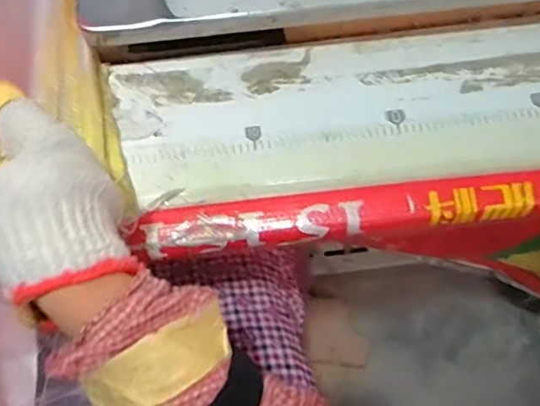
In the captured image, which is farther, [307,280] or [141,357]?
[307,280]

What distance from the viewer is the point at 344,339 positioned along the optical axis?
1.063 m

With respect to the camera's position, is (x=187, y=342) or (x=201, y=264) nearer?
(x=187, y=342)

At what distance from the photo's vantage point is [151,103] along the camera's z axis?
1.309 feet

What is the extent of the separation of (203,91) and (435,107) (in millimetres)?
166

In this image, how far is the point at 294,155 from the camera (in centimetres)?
38.5

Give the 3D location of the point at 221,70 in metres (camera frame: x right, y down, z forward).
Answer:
(-0.037, -0.099, 0.405)

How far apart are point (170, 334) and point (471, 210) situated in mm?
218

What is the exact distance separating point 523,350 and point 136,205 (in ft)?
3.145

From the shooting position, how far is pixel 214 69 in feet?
1.333

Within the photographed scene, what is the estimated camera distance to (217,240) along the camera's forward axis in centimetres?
37.1

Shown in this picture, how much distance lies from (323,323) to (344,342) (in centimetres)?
5.0

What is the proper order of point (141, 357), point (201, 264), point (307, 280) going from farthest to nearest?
point (307, 280) > point (201, 264) > point (141, 357)

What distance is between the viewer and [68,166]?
26.2cm

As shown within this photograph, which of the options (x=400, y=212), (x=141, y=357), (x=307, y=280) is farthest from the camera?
(x=307, y=280)

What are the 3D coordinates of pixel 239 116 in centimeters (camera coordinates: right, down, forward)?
(-2.3, -6.3, 39.6)

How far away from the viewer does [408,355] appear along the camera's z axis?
40.46 inches

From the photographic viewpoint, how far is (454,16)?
41.6cm

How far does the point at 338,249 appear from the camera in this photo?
1104 millimetres

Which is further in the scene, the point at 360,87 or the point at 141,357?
the point at 360,87

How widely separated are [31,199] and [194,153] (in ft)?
0.498

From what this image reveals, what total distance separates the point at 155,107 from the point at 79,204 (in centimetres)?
15.6

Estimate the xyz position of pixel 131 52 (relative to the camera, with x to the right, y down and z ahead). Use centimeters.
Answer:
(-10.8, -11.7, 41.8)
